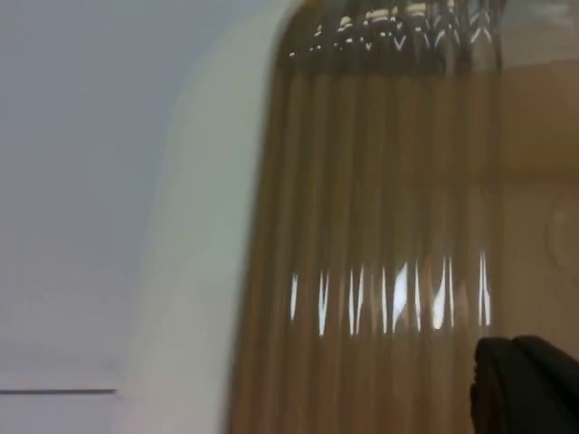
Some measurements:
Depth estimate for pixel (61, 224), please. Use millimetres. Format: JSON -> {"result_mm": 400}
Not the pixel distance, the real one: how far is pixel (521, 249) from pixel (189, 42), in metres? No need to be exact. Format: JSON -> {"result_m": 0.32}
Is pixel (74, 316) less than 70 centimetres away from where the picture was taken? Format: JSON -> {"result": true}
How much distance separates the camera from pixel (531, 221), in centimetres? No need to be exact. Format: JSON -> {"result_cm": 35}
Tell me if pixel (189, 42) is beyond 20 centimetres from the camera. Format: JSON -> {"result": true}
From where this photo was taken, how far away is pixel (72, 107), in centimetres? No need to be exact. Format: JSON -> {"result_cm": 40}
